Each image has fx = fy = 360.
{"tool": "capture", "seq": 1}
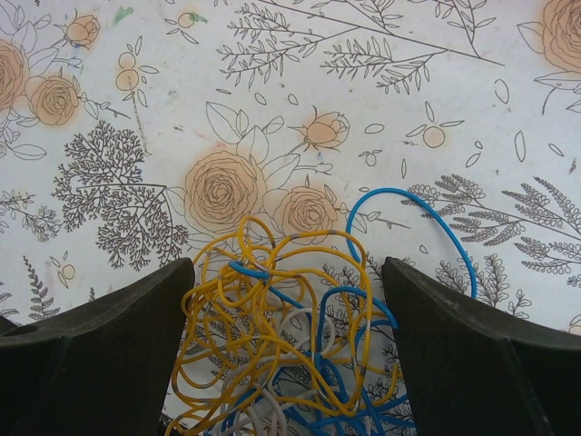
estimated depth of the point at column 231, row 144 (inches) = 6.6
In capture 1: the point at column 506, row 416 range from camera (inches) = 2.6
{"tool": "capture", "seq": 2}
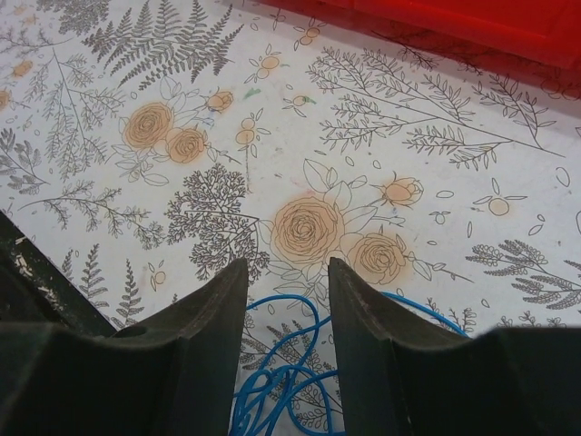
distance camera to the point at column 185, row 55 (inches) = 10.8
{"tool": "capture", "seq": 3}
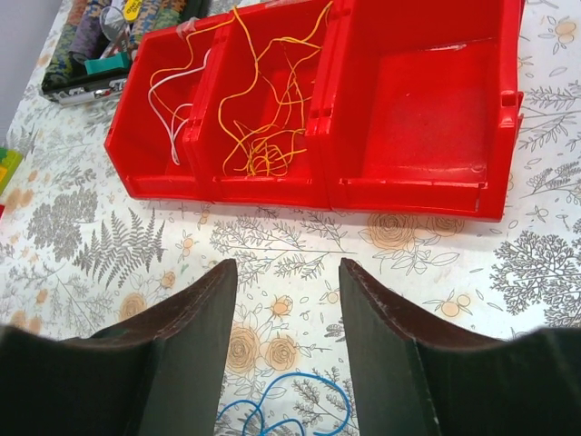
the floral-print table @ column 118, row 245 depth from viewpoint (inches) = 16.9
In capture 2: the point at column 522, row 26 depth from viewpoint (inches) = 6.6
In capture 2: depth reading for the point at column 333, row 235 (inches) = 7.5
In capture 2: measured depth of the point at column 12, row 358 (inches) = 1.3
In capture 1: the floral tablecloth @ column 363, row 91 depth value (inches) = 6.3
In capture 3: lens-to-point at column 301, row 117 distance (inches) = 14.0
